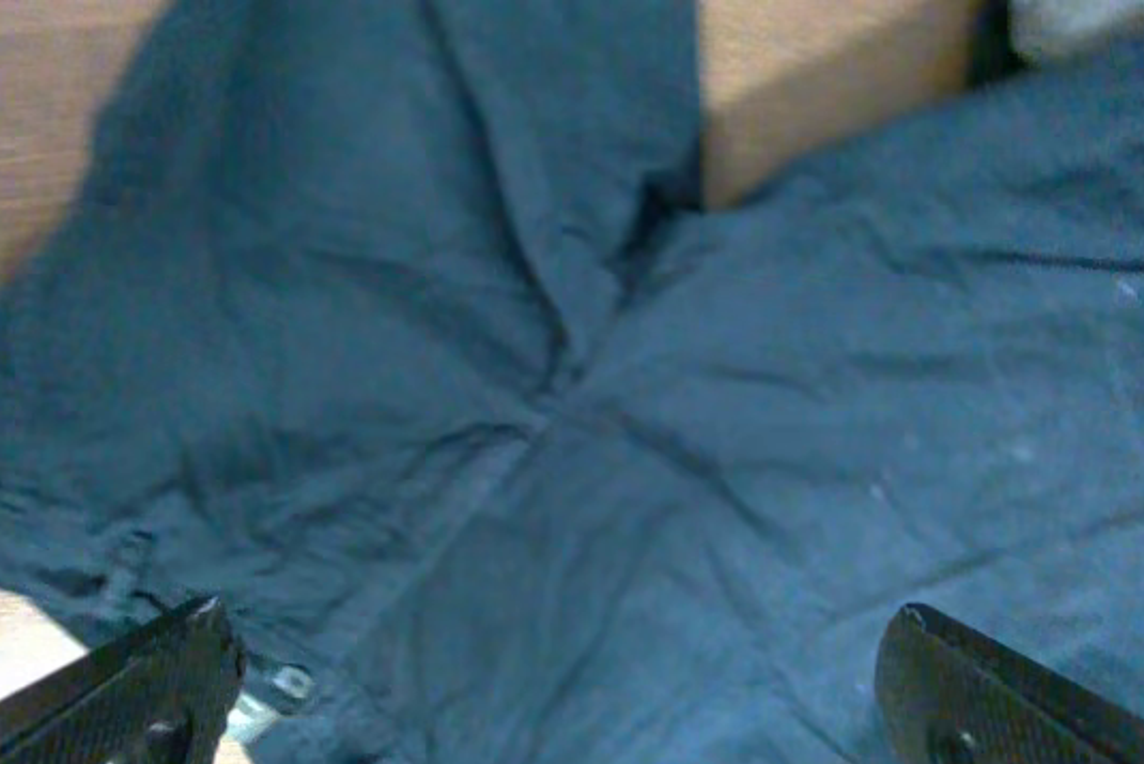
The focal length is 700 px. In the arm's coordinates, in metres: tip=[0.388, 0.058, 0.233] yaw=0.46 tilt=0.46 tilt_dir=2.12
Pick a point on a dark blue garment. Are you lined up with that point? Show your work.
Dark blue garment: at (565, 437)
Spot straight below the gripper: (581, 472)
Error right in the image: about -0.007 m
Error up in the image: about 0.017 m
Image right, in the arm's axes = (cos(yaw), sin(yaw)) = (cos(0.46), sin(0.46)) = (0.896, 0.444)
Image up, in the arm's axes = (-sin(yaw), cos(yaw)) = (-0.444, 0.896)
Move = error right * image right + error up * image up = -0.007 * (0.896, 0.444) + 0.017 * (-0.444, 0.896) = (-0.014, 0.012) m
New position = tip + move = (0.388, 0.058) + (-0.014, 0.012) = (0.374, 0.070) m
Distance to move = sqrt((-0.014)^2 + 0.012^2) = 0.018 m
Lined up (within 0.02 m)? 0.018 < 0.02, so yes
